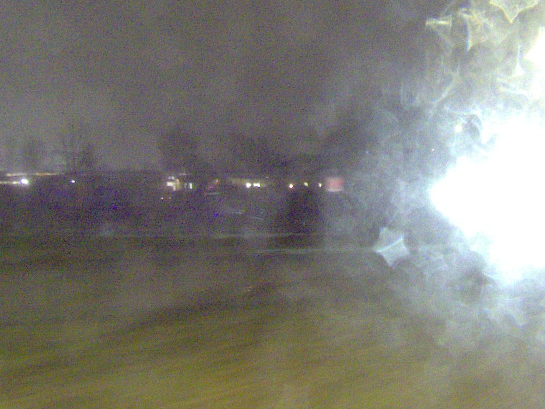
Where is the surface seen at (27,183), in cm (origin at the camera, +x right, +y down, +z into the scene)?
(-831, -70, 1826)

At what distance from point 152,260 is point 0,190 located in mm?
11052

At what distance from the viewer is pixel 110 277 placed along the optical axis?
795cm

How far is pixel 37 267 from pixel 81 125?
68.1m

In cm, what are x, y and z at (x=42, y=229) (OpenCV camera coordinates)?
(-732, 75, 1711)

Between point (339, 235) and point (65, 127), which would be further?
point (65, 127)

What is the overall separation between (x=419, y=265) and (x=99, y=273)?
5657mm

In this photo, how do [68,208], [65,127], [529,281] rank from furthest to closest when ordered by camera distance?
[65,127]
[68,208]
[529,281]

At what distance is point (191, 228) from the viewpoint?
16.0 meters

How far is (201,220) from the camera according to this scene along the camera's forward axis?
1595 cm

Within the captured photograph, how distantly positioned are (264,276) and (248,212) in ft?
25.3

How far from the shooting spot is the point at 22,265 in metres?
9.09

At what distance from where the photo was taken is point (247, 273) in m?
8.37

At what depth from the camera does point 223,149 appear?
81005 mm

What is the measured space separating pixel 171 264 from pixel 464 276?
5160 mm

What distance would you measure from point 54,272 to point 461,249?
342 inches

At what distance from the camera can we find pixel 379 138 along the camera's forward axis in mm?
24454

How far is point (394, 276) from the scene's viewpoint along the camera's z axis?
818 cm

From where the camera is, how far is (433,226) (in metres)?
19.5

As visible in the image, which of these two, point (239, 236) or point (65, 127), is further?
point (65, 127)

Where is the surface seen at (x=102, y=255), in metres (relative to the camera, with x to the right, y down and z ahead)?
(-3.14, 0.92, 9.86)

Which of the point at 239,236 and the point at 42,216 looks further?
the point at 42,216

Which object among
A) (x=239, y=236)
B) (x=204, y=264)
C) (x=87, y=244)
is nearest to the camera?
(x=204, y=264)
